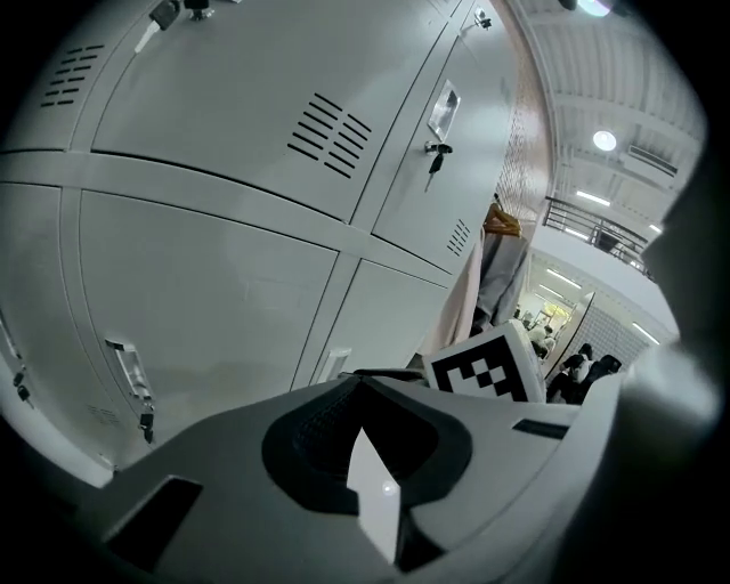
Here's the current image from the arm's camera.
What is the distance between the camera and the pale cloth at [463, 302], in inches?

about 26.1in

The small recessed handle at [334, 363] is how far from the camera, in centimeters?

about 26.7cm

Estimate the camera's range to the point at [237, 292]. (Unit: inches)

about 5.6in

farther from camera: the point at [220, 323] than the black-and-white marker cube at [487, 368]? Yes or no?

yes

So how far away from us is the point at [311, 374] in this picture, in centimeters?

about 25.2cm

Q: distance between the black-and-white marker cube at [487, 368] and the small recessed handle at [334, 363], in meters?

about 0.230m

